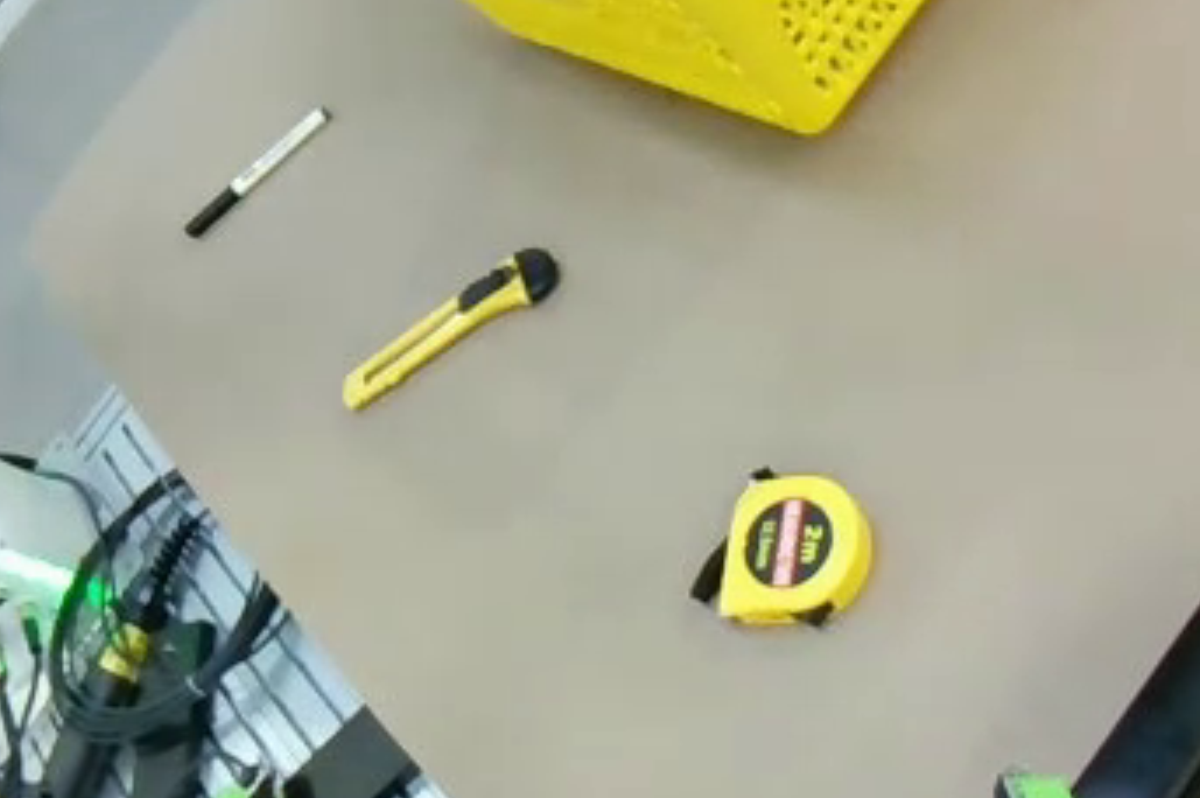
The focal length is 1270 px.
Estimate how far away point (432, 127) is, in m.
0.795
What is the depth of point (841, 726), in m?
0.480
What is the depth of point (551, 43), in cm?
73.5
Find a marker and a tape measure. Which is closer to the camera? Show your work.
Marker: pixel (309, 127), depth: about 87.0 cm
Tape measure: pixel (799, 554), depth: about 49.7 cm
Depths: 49.7 < 87.0
Closer: tape measure
